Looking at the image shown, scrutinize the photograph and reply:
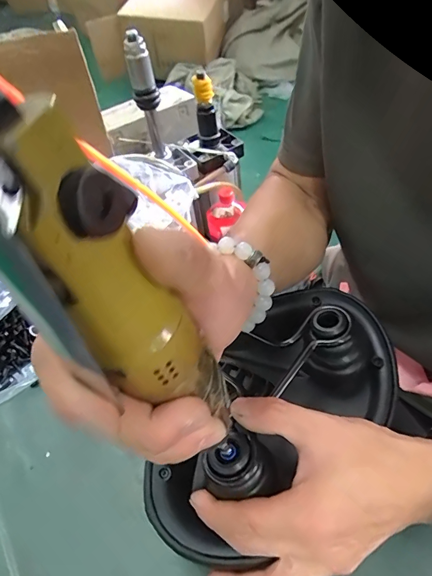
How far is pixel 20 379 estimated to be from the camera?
433mm

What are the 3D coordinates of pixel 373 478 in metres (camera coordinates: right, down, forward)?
(0.093, 0.112, 0.236)

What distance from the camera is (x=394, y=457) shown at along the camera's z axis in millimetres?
241

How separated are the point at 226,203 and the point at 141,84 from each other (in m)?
0.275

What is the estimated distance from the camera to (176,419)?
15.8 centimetres

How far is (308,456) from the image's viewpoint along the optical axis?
0.249m

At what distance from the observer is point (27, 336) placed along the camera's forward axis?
1.508ft

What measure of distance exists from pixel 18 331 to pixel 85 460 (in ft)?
0.594

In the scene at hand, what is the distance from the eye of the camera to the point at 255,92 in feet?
7.465

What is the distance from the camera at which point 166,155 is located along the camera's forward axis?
0.852 m

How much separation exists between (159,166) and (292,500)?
708 millimetres

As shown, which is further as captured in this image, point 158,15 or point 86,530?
point 158,15

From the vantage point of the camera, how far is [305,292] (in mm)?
368

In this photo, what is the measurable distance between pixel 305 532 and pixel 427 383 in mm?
256

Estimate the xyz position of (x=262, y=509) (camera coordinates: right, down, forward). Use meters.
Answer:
(0.028, 0.133, 0.242)

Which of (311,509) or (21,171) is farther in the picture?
(311,509)

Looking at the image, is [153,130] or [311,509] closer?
[311,509]

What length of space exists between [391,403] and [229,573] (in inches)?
6.75

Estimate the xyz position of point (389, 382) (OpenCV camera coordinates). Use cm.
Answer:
(14.2, 7.7, 32.9)

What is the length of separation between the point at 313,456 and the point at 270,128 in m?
2.037

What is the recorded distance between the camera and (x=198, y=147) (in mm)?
905

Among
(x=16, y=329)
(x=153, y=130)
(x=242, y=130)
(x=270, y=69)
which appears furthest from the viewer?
(x=270, y=69)

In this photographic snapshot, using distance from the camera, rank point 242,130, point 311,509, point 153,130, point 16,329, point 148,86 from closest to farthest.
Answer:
point 311,509 → point 16,329 → point 148,86 → point 153,130 → point 242,130
